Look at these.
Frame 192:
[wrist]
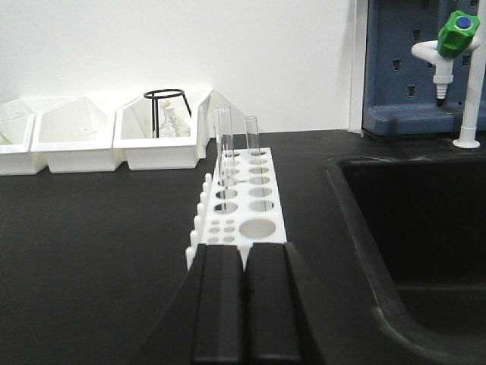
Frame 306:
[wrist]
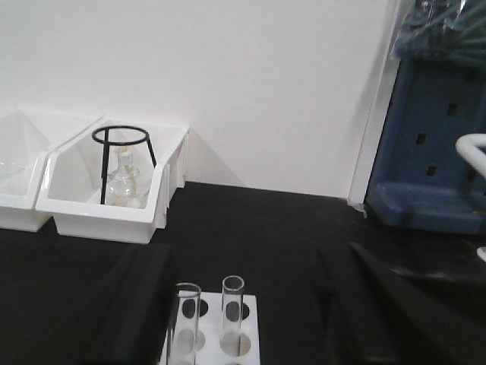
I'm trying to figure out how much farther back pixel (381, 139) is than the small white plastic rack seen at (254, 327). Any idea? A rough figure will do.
~35 cm
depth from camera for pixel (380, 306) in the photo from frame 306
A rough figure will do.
~8 cm
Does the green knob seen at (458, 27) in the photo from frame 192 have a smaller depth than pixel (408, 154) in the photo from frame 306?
Yep
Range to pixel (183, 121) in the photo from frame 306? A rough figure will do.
~68 cm
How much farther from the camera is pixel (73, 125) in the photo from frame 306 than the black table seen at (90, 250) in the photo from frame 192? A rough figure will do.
21 cm
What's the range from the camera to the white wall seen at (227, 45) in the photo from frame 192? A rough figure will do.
~83 cm
